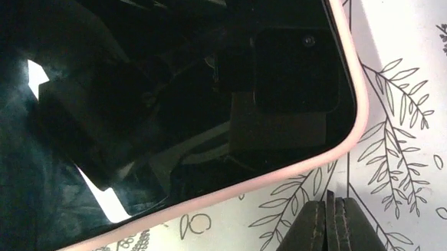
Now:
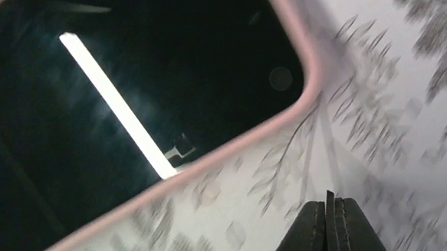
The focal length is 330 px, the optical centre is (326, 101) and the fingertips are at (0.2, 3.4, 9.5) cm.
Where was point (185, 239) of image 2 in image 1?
out of view
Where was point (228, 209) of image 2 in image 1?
[220, 243]
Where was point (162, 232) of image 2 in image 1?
out of view
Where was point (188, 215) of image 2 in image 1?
[167, 246]
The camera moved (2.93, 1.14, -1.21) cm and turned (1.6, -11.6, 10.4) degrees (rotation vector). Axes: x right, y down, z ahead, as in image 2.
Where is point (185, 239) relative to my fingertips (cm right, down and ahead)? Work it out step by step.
Match in image 1: out of view, so can't triangulate
Depth by eye ≈ 11.0 cm
Right of the camera = (x - centre x) × depth / focal length = (185 - 326) × 11.0 / 330 = -4.7 cm
Down from the camera = (y - centre y) × depth / focal length = (239 - 101) × 11.0 / 330 = 4.6 cm
From the fingertips = (right, down, depth) - fingertips = (-4.7, 4.6, 11.0) - (0.2, 3.4, 9.5) = (-4.9, 1.2, 1.5) cm
If I closed now, would that point be between the fingertips? maybe
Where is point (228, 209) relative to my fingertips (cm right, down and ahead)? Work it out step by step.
Match in image 1: (220, 243)
Lens distortion: small
With the camera's turn undone = (220, 243) rotated by (-1.6, 11.6, -10.4) degrees = (316, 259)
Disparity in x = 316 - 228 = 88 px
Pixels from centre = 316 - 326 = -10 px
Depth = (focal length × move right - pixels from centre × move ahead) / disparity = (330 × 2.93 - (-10) × (-1.21)) / 88 = (966.9 - 12.1) / 88 = 954.8 / 88 = 10.8 cm
Right of the camera = (x - centre x) × depth / focal length = (228 - 326) × 10.8 / 330 = -3.2 cm
Down from the camera = (y - centre y) × depth / focal length = (209 - 101) × 10.8 / 330 = 3.5 cm
From the fingertips = (right, down, depth) - fingertips = (-3.2, 3.5, 10.8) - (0.2, 3.4, 9.5) = (-3.4, 0.1, 1.3) cm
If I closed now, would that point be between the fingertips? maybe
